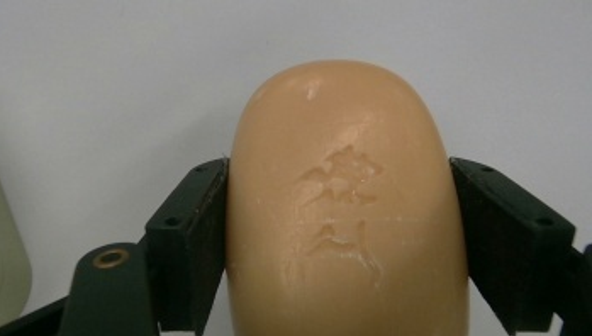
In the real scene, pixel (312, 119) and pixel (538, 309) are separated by 5.9 cm, point to point.
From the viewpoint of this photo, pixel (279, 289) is 7.3 cm away.
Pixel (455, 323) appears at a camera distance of 7.7 cm.
